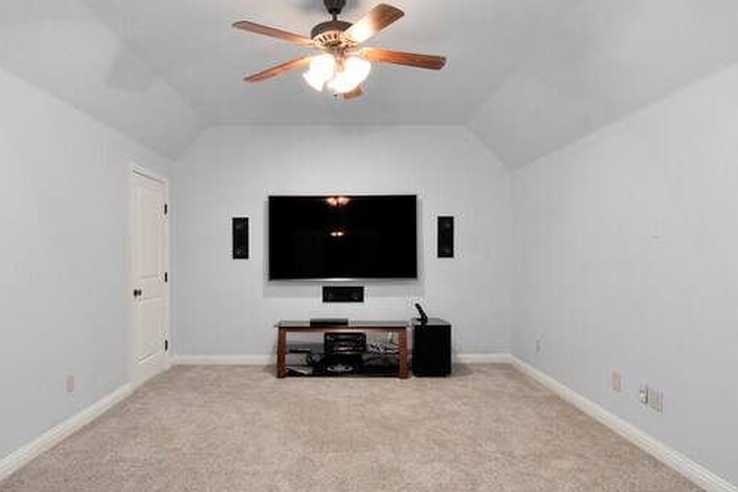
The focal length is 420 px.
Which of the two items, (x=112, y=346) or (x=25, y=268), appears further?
(x=112, y=346)

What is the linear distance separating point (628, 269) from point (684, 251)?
49 cm

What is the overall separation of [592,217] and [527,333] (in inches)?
60.8

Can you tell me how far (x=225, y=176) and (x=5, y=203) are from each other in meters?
2.47

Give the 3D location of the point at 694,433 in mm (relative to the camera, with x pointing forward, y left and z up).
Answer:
(2330, -1738, -1010)

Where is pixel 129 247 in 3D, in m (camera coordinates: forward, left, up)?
(3.65, 2.13, -0.02)

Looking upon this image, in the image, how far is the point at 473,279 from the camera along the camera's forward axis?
4803 mm

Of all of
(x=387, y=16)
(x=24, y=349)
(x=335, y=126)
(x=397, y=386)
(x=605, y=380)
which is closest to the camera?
(x=387, y=16)

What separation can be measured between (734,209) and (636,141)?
33.1 inches

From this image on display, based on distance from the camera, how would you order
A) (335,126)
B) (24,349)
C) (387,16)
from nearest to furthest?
(387,16), (24,349), (335,126)

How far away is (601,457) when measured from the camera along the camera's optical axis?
2535 millimetres

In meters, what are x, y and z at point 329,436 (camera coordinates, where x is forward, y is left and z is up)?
(2.76, 0.27, -1.28)

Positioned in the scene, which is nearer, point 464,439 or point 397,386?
point 464,439

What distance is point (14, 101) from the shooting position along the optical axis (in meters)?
2.40

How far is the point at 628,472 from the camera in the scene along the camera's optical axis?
7.76ft

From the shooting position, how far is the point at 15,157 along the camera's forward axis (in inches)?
94.6

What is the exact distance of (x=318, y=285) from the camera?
4703 millimetres

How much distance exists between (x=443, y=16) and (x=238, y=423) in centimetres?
304

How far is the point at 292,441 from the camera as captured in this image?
269cm

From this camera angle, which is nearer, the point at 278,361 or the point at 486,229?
the point at 278,361

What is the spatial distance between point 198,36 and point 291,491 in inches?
111

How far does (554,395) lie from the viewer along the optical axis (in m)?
3.70

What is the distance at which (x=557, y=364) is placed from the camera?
381 centimetres
